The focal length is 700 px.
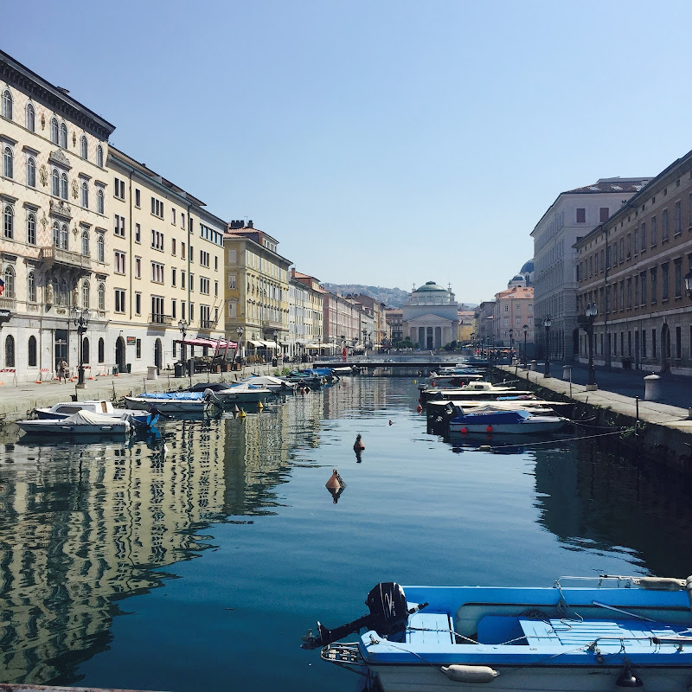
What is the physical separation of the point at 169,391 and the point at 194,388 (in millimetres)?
1905

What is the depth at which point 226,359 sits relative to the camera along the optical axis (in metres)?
79.0

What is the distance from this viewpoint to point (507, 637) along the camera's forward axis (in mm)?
8711

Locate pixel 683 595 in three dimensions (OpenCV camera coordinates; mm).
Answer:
(4383, 3238, 9062)

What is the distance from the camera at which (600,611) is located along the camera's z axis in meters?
8.99

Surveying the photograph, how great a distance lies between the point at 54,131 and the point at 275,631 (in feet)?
164

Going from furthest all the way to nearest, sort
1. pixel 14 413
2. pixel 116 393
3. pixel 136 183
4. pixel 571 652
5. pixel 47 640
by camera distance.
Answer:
pixel 136 183, pixel 116 393, pixel 14 413, pixel 47 640, pixel 571 652

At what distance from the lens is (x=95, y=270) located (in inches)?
2261

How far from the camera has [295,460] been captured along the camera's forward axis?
87.5 ft

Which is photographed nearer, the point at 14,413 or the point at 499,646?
the point at 499,646

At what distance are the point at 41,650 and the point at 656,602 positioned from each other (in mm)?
8275

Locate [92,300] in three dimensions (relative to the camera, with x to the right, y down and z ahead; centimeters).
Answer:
(-2070, -371, 5712)

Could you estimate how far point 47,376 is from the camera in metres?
50.0

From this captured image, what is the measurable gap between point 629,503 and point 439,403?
24.0m

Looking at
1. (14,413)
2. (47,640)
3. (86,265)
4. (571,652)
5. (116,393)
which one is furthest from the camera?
(86,265)

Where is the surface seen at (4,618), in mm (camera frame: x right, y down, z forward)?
(-5211, 4167, 10664)

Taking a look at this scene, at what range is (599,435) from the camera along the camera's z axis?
88.4 ft

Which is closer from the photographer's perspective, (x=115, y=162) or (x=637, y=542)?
(x=637, y=542)

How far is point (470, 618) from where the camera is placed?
28.8 ft

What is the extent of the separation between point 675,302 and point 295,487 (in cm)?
3843

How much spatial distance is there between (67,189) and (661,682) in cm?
5443

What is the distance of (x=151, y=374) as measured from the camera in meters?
54.1

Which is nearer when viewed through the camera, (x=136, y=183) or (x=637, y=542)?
(x=637, y=542)
